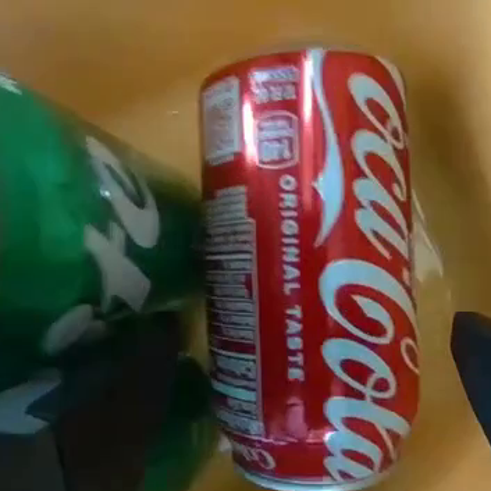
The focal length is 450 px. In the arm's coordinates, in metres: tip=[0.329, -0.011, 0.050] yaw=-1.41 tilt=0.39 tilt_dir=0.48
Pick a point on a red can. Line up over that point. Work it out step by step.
Red can: pixel (313, 264)
Spot straight below the gripper: (322, 332)
Error right in the image ≈ -0.001 m
Error up in the image ≈ 0.016 m
Image right, in the arm's axes = (cos(yaw), sin(yaw)) = (cos(-1.41), sin(-1.41)) = (0.160, -0.987)
Image up, in the arm's axes = (-sin(yaw), cos(yaw)) = (0.987, 0.160)
Move = error right * image right + error up * image up = -0.001 * (0.160, -0.987) + 0.016 * (0.987, 0.160) = (0.016, 0.004) m
Target = tip + move = (0.329, -0.011) + (0.016, 0.004) = (0.345, -0.007) m
Length of the move = sqrt(0.016^2 + 0.004^2) = 0.016 m
Lined up already (within 0.02 m)? 0.016 < 0.02, so yes
